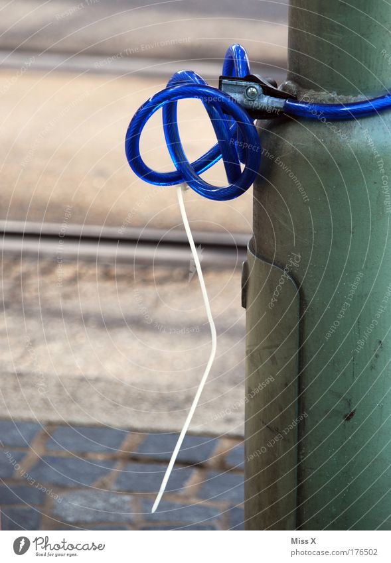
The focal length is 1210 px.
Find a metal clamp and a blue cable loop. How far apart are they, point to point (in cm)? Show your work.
Metal clamp: pixel (256, 95), depth: about 112.1 cm
Blue cable loop: pixel (222, 123), depth: about 115.0 cm
Gap across the image: about 3.8 cm
Depth gap = 115.0 - 112.1 = 2.9 cm
Total distance = sqrt(gap across the image^2 + depth gap^2) = sqrt(3.8^2 + 2.9^2) = 4.8 cm
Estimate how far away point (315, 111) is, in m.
1.101
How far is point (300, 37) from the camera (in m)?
1.127
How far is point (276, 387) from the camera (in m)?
1.200
